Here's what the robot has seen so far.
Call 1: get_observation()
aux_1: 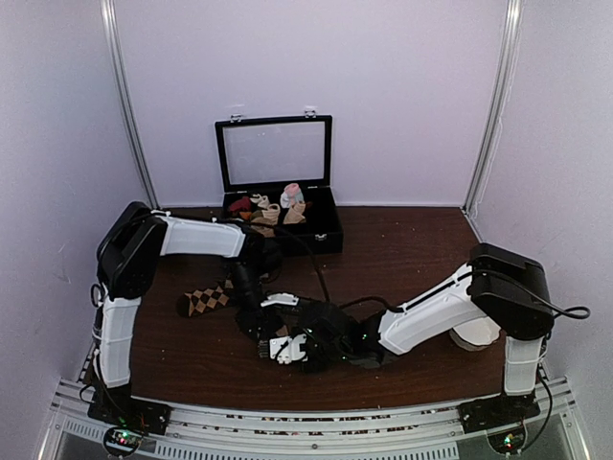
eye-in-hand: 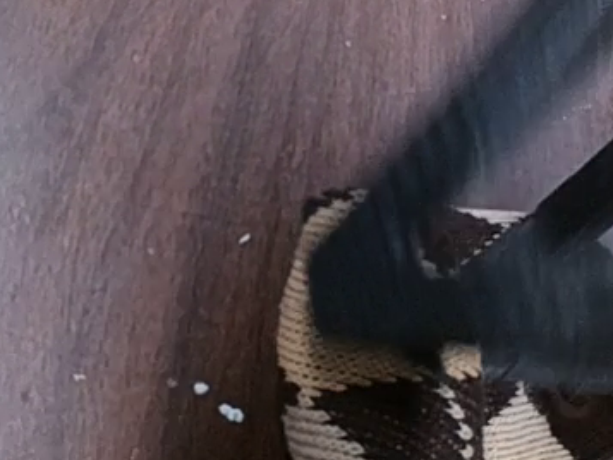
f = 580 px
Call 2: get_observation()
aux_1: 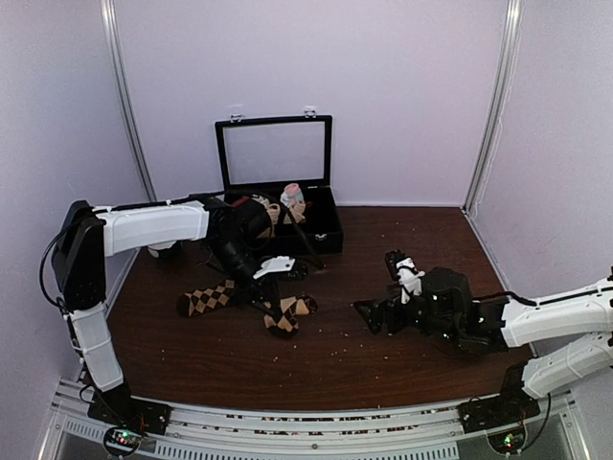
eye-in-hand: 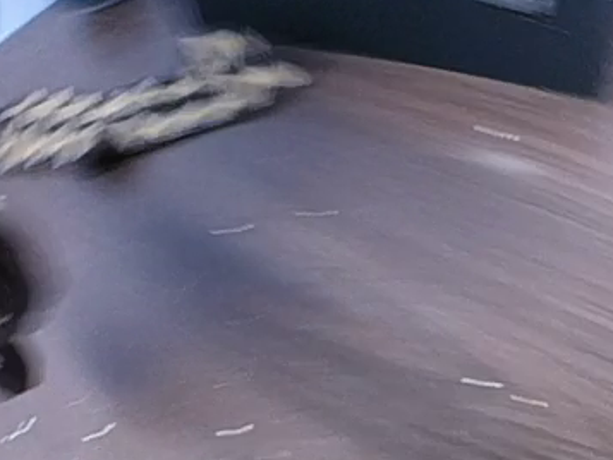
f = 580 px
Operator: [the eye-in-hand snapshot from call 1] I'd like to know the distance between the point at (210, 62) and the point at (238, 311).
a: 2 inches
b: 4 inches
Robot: a
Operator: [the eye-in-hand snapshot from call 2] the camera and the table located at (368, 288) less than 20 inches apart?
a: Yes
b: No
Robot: a
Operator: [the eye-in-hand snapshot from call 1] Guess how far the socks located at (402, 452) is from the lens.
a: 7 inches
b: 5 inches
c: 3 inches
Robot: c
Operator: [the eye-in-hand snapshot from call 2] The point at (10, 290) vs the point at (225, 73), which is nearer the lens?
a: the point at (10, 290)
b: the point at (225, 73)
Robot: a
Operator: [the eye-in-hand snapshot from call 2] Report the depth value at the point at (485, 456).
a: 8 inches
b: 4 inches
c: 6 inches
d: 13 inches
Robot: a
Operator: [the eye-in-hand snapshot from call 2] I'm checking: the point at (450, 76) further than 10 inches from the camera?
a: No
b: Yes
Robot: b
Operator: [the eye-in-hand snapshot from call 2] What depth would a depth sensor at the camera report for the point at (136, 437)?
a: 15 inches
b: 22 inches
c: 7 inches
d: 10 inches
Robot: d
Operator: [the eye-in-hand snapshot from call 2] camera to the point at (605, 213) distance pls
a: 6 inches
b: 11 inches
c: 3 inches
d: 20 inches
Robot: b
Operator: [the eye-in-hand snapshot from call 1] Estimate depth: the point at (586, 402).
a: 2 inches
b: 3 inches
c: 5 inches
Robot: c
